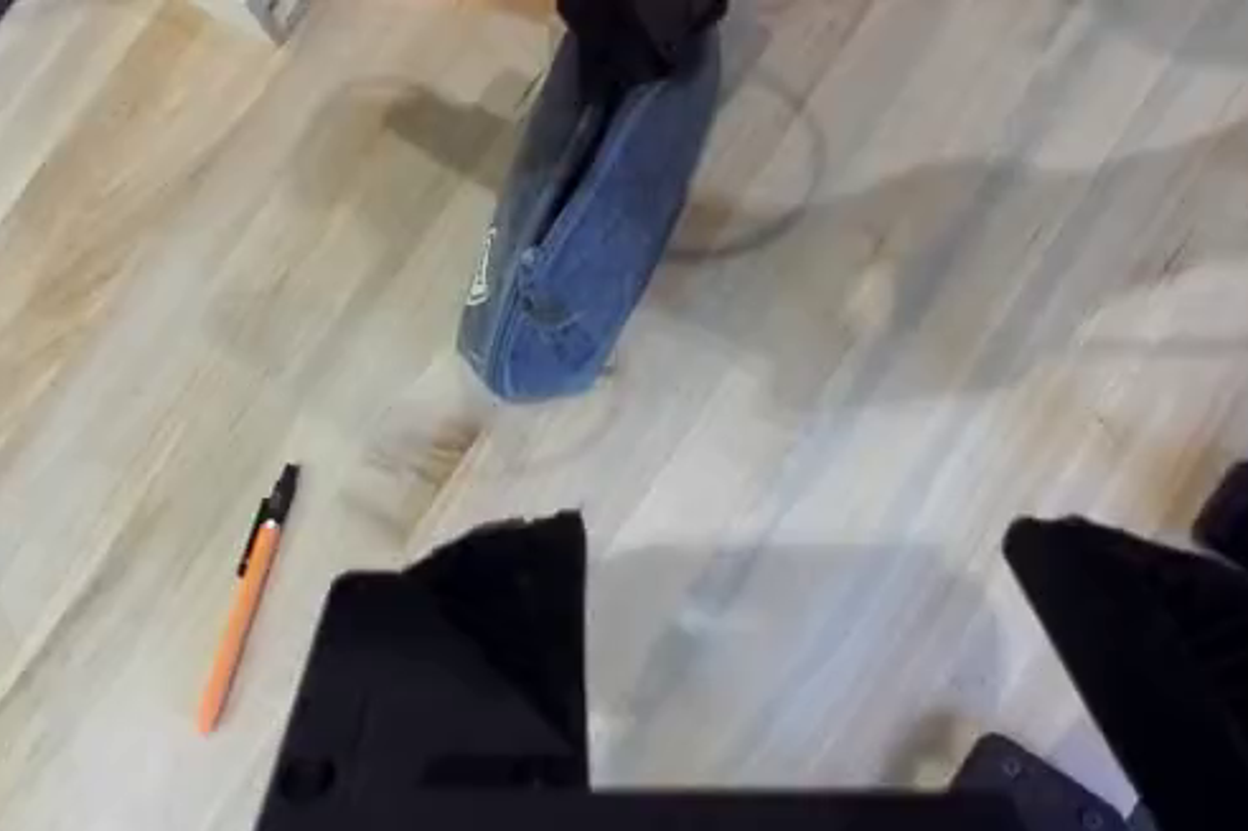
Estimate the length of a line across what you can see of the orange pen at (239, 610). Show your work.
Real size ≈ 14.3 cm
Edges: (200, 730), (288, 467)
Size in the image = √((288 - 200)² + (730 - 467)²) = 277 px
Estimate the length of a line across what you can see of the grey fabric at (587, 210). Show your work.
Real size ≈ 15.1 cm
Edges: (516, 399), (633, 90)
Size in the image = √((633 - 516)² + (399 - 90)²) = 330 px
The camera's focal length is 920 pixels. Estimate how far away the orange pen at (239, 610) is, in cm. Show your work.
Depth = focal length × real size / size in the image = 920 × 14.3 / 277 = 47.5 cm
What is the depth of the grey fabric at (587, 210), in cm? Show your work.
Depth = focal length × real size / size in the image = 920 × 15.1 / 330 = 42.1 cm
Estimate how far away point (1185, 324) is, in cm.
45.4
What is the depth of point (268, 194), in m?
0.527
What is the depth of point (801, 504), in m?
0.463
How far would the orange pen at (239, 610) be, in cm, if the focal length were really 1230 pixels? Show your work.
Depth = focal length × real size / size in the image = 1230 × 14.3 / 277 = 63.5 cm
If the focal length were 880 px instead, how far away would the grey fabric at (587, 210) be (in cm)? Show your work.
Depth = focal length × real size / size in the image = 880 × 15.1 / 330 = 40.3 cm
